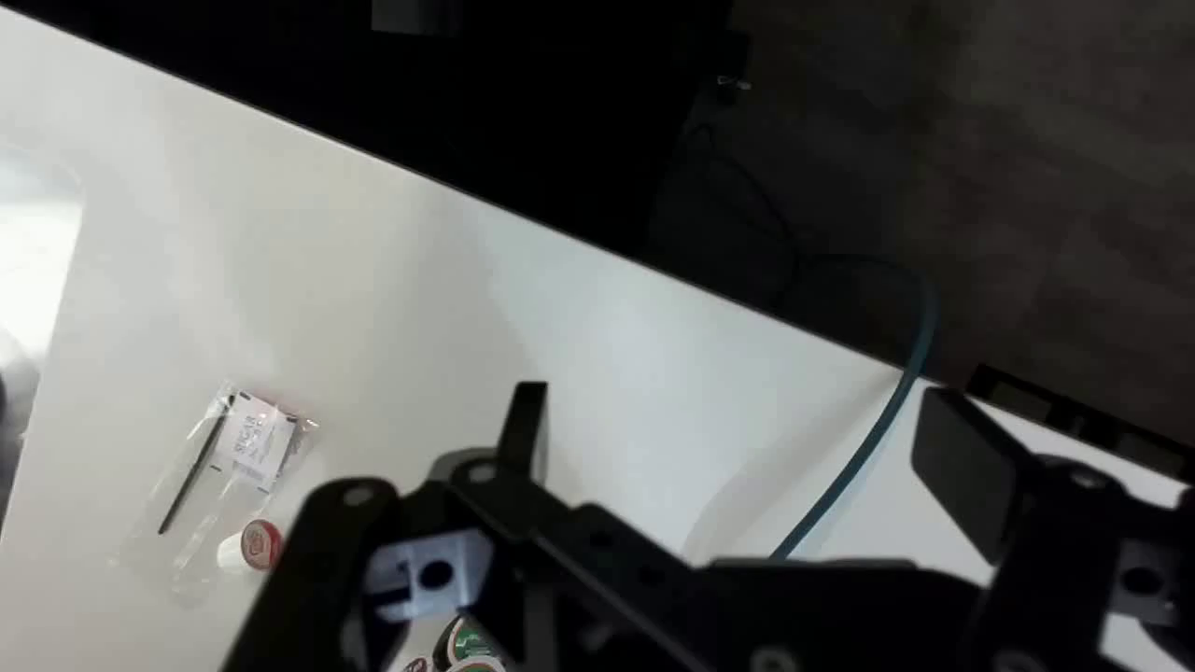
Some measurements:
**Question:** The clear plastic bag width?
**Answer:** Approximately 6.8 centimetres.

